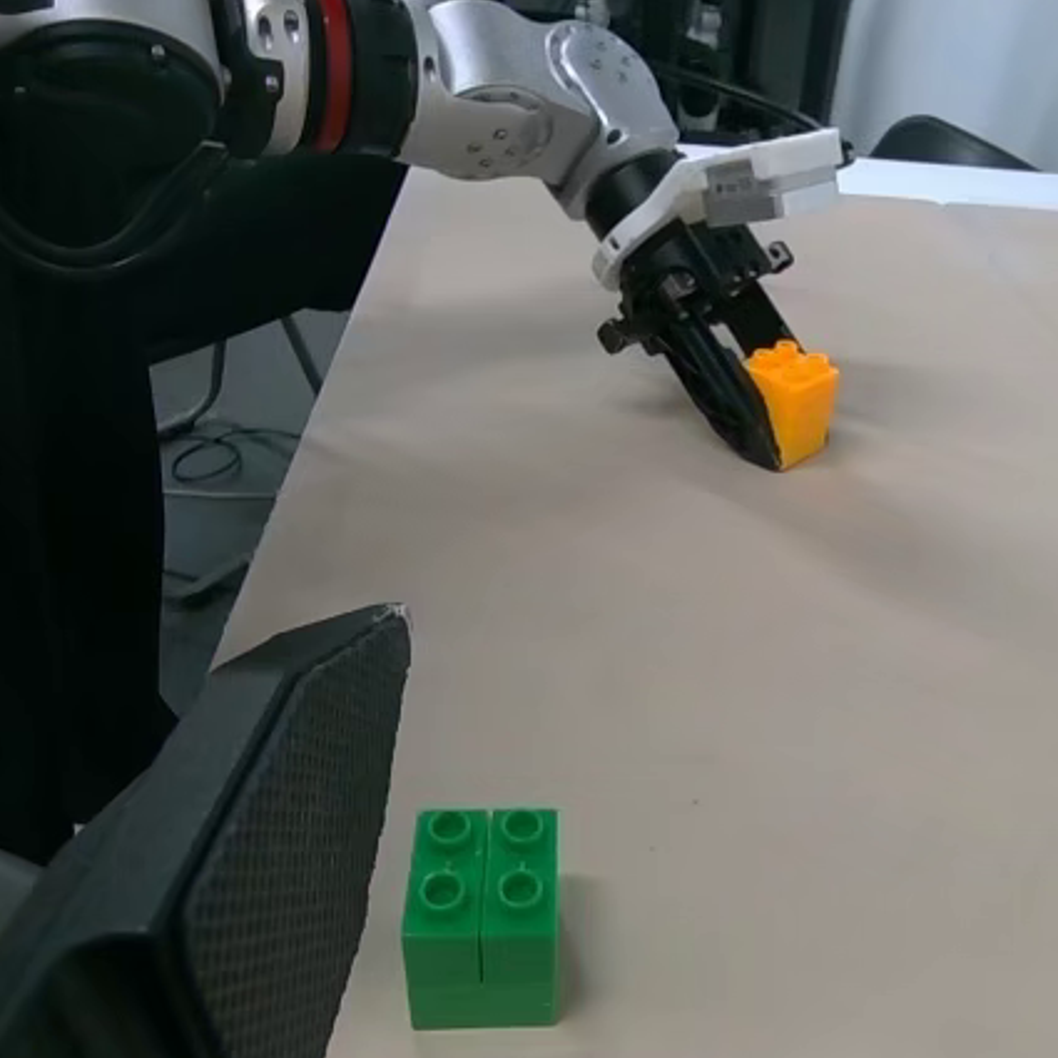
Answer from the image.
Subtracting the camera distance of the held cube at (795, 404) from that of the green cube at (484, 912), is the result negative or positive?
negative
If the photo were cut along a vertical line running between the held cube at (795, 404) and the green cube at (484, 912), which piece would hold the held cube at (795, 404), the right or left one?
right
Would the centre of the photo get closer to the held cube at (795, 404) if the held cube at (795, 404) were nudged slightly leftward?
yes
